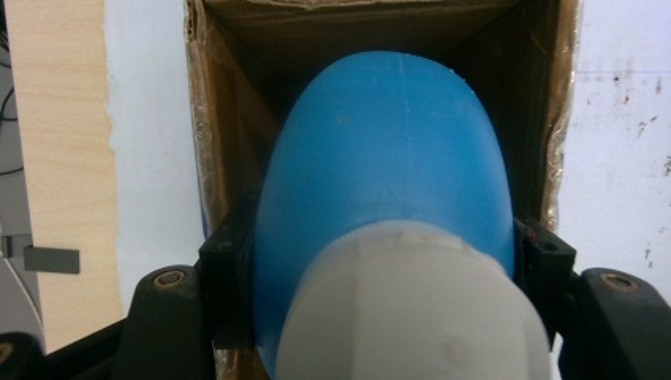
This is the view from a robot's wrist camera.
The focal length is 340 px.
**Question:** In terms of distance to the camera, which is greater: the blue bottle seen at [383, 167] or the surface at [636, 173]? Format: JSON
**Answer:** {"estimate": "surface at [636, 173]"}

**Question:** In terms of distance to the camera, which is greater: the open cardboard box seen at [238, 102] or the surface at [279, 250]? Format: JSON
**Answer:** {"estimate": "open cardboard box seen at [238, 102]"}

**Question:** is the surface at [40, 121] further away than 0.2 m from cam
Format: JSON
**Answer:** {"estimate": true}

